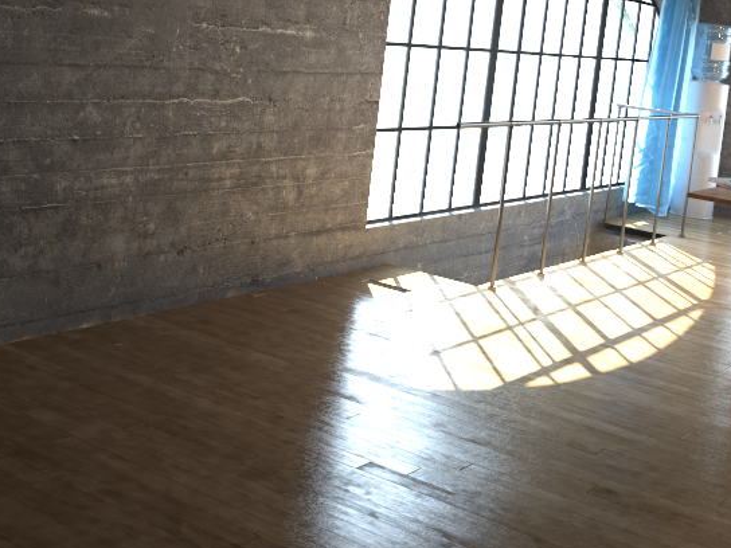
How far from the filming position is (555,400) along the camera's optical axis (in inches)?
171

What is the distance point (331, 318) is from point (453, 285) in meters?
1.07

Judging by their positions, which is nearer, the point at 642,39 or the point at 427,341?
the point at 427,341

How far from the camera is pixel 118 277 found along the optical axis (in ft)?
15.1

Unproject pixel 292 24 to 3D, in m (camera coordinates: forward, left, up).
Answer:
(5.14, 0.32, 1.10)

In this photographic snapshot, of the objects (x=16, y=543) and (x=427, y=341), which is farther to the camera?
(x=427, y=341)

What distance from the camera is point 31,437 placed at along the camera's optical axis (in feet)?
11.2

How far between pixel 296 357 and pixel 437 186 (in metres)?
16.6

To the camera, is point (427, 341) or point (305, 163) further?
point (305, 163)

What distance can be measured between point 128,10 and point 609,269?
3488 millimetres

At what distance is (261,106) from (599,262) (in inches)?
105

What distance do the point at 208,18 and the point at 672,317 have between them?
8.77ft

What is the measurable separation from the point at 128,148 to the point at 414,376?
1.37m

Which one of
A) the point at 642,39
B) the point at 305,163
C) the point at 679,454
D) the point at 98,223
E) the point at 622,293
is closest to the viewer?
the point at 679,454

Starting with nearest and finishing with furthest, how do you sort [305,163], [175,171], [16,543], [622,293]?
[16,543] < [175,171] < [305,163] < [622,293]

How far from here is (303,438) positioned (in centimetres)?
368

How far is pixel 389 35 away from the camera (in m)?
30.5

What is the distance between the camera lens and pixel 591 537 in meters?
3.25

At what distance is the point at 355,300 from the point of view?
17.8ft

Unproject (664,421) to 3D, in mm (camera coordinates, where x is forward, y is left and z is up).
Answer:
(4268, -1027, -495)

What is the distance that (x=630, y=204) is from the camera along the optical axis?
8981mm

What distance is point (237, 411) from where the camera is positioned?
3.83 m

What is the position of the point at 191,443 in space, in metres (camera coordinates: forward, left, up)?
(3.52, 0.51, -0.49)
